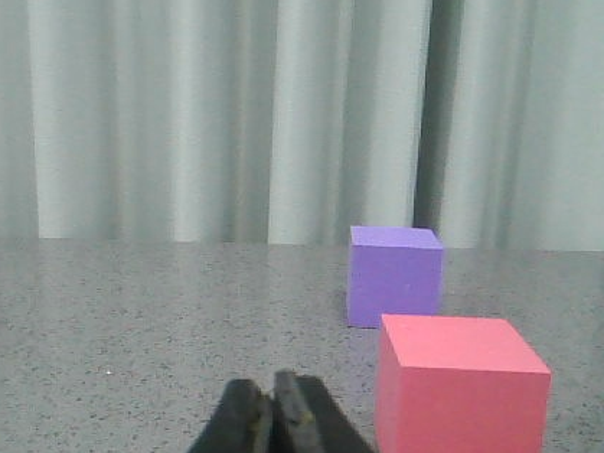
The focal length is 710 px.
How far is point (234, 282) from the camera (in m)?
0.59
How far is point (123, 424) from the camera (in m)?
0.35
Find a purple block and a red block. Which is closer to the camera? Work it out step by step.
Purple block: pixel (395, 276), depth ≈ 48.1 cm
Red block: pixel (457, 406), depth ≈ 28.7 cm
Depths: 28.7 < 48.1
Closer: red block
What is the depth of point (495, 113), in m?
0.71
